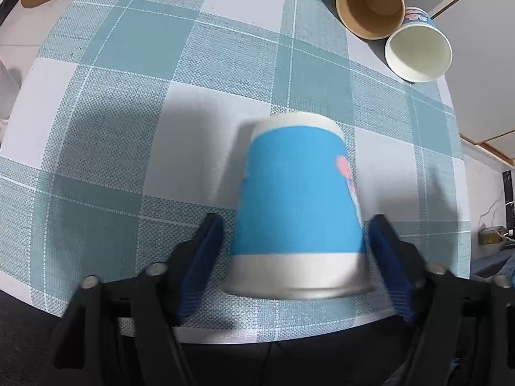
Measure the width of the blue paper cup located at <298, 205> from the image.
Roughly 6 centimetres.

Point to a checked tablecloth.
<141, 75>

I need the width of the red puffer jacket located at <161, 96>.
I can't answer that: there isn't a red puffer jacket in the photo.

